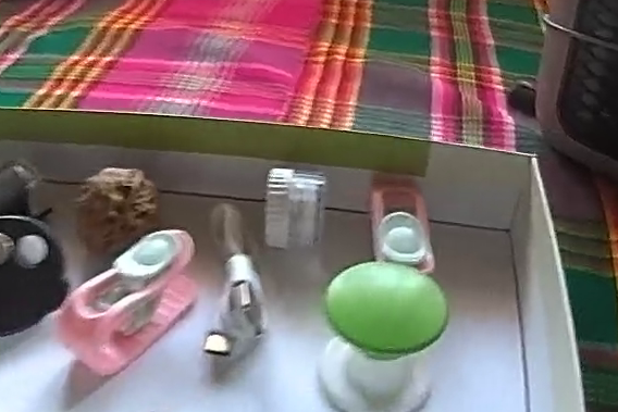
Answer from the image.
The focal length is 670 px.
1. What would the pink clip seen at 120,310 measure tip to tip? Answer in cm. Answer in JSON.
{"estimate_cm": 4.6}
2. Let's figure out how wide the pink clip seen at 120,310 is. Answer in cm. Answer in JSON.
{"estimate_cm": 2.6}
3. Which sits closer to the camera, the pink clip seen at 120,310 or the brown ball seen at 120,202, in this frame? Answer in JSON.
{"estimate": "pink clip"}
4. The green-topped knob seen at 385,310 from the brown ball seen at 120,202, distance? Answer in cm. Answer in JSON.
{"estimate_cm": 9.8}
